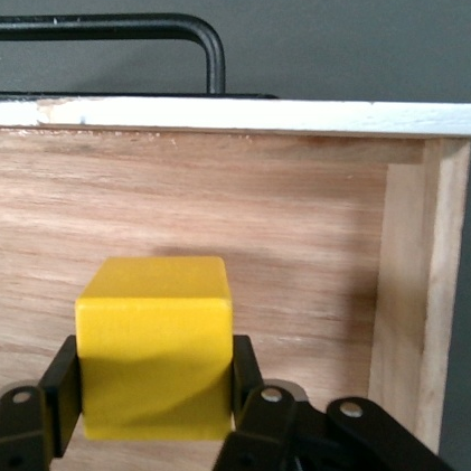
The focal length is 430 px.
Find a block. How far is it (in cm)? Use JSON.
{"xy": [153, 316], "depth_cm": 13.3}
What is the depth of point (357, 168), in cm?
19.2
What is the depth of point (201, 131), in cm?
15.4
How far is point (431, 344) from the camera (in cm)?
15.6
